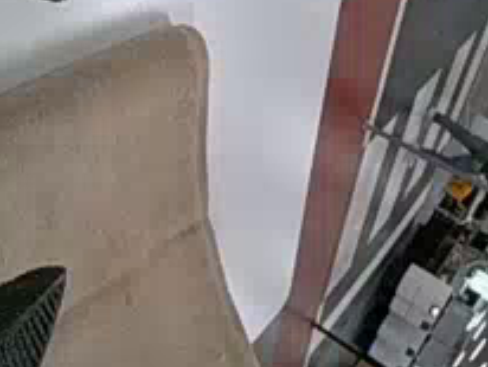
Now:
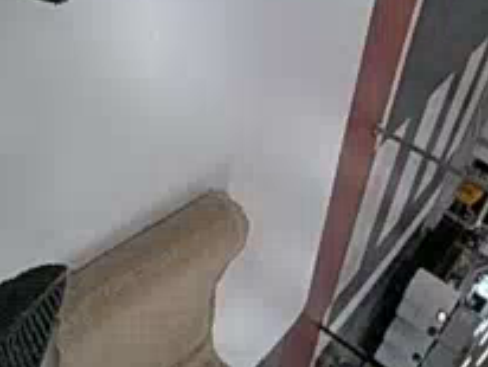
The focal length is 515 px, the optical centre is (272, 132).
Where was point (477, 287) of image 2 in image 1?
[469, 282]
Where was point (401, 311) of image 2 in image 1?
[394, 307]
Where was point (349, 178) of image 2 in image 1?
[338, 175]
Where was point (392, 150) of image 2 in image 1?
[380, 147]
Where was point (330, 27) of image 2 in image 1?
[297, 17]
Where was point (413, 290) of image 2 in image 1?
[405, 286]
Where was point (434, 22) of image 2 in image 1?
[420, 18]
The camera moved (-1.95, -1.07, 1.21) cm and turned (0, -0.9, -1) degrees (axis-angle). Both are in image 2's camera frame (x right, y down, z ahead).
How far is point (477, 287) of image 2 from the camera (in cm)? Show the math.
Same point in image 1: (469, 282)
Lens distortion: small
With the camera's turn undone = (469, 282) rotated by (0, 0.9, 1) degrees = (476, 286)
Shift in x = 476 − 477 = -1 px, too small to triangulate
Estimated depth ≈ 774.6 cm
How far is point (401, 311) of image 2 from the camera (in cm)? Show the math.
Same point in image 1: (394, 307)
Lens distortion: small
With the camera's turn undone = (394, 307) rotated by (0, 0.9, 1) degrees = (399, 310)
Shift in x = 399 − 401 = -2 px, too small to triangulate
Estimated depth ≈ 725.2 cm
